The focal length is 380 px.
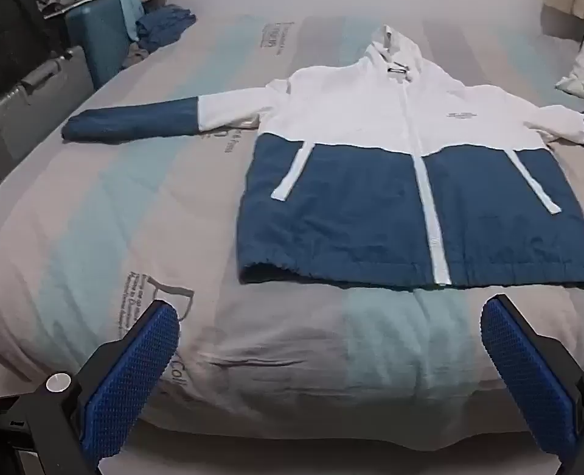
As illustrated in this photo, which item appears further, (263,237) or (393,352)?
(263,237)

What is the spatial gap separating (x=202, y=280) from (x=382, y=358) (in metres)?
0.215

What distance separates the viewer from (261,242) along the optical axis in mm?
430

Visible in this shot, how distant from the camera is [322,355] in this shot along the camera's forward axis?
36.9 cm

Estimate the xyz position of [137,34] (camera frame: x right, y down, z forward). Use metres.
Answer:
(-0.574, -0.707, 1.129)

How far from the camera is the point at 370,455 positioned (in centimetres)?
58.5

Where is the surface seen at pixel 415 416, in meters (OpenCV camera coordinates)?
(0.143, 0.220, 0.401)

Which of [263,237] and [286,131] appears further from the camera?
[286,131]

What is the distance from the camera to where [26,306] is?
0.409 meters

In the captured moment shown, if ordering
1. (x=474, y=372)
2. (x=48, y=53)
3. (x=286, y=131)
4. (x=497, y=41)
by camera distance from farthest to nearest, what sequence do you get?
(x=497, y=41), (x=48, y=53), (x=286, y=131), (x=474, y=372)

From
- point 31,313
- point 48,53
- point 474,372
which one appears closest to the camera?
point 474,372

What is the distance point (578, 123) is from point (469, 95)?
263mm

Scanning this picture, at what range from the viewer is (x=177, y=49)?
1087mm

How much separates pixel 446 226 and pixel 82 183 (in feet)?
1.870

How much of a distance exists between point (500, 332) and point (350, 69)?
0.822 meters

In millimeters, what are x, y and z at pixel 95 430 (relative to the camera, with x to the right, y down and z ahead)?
(-43, 43, 66)

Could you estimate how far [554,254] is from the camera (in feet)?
1.259

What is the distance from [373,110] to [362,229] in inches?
13.60

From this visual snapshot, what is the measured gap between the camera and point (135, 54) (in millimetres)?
1111

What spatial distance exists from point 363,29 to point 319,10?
0.764 ft

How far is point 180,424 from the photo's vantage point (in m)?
0.458

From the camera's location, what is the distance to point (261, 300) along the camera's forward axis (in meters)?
0.400

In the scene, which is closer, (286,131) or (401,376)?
(401,376)
